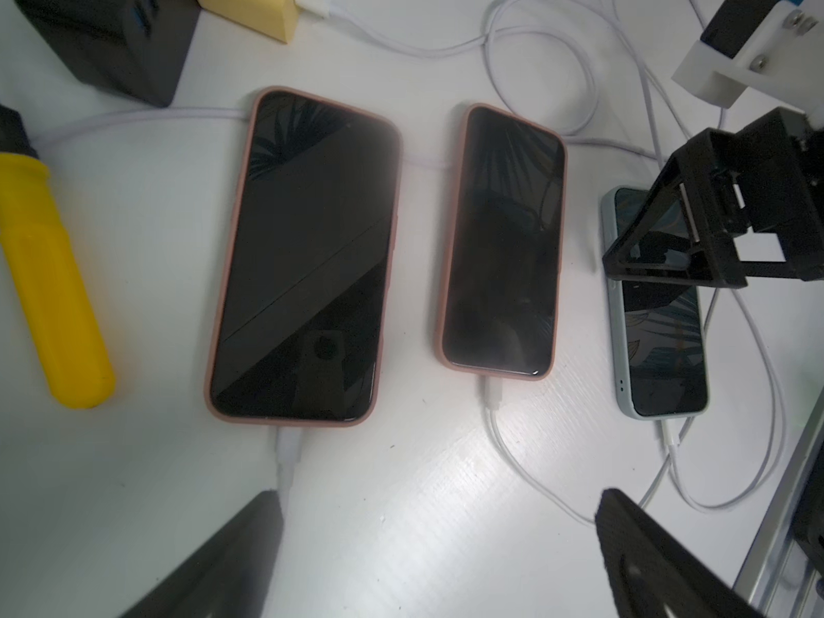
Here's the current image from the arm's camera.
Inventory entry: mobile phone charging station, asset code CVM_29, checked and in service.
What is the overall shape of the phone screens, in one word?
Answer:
Rectangular
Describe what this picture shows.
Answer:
Three phones with white cables plugged into them lie on a white surface, with a yellow-handled object on the left and a black gripper over the phone on the right.
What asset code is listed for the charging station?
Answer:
The charging station's asset code is CVM_29.
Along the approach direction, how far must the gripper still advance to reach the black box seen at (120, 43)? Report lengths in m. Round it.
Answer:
0.09 metres
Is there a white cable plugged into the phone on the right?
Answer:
Yes, there is.
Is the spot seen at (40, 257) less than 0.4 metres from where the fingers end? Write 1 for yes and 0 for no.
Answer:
1
